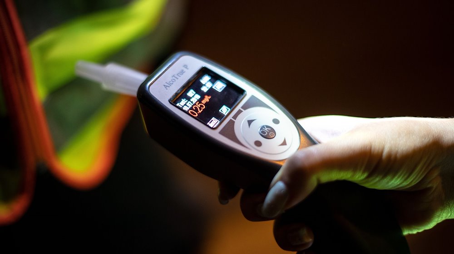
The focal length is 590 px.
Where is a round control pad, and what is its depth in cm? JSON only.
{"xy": [267, 131], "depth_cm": 34.6}
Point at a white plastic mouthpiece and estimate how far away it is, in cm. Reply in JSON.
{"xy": [111, 76], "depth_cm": 38.6}
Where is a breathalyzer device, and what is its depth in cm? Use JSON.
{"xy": [219, 122], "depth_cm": 34.4}
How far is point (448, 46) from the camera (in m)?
0.487
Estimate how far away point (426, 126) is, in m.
0.348
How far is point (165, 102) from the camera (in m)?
0.341
